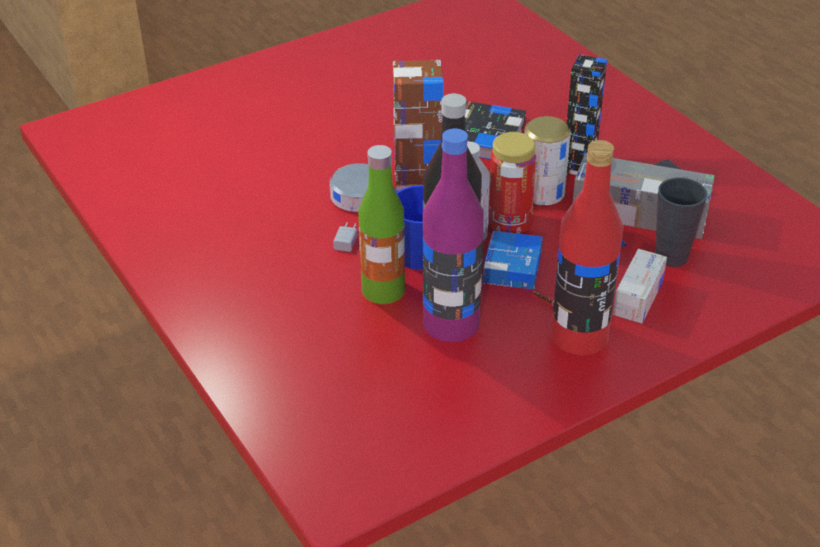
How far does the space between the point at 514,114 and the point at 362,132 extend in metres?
0.248

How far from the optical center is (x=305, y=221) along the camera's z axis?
1821mm

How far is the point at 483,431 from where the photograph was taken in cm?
150.3

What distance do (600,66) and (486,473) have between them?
660 millimetres

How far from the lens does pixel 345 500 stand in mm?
1423

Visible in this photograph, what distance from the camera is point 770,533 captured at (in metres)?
2.319

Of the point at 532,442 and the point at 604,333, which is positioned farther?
the point at 604,333

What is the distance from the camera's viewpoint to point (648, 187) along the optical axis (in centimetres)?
176.7

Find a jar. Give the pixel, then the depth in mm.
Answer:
[512,183], 1723 mm

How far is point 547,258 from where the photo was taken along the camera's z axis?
175.2 centimetres

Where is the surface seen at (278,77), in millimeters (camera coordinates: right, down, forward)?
(-229, -340, 2129)

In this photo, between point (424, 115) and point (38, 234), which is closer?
point (424, 115)

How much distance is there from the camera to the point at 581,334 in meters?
1.579

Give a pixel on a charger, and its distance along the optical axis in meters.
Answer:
(345, 238), 1.762 meters

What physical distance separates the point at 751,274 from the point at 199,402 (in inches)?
50.90

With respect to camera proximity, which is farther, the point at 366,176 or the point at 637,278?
the point at 366,176

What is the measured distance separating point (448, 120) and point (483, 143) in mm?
420

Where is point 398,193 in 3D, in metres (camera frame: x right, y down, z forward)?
(-0.016, -0.113, 1.734)

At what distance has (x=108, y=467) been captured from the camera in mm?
2454
